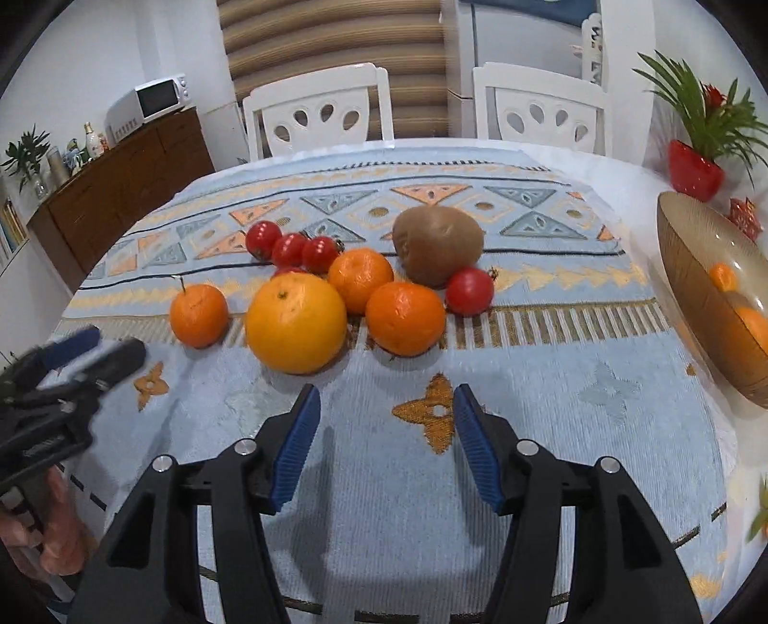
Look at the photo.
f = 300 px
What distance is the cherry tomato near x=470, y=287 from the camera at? 6.5 inches
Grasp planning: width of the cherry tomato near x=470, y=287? 1.1 inches
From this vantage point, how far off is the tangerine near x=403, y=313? 5.7 inches
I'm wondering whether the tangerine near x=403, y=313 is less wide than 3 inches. yes
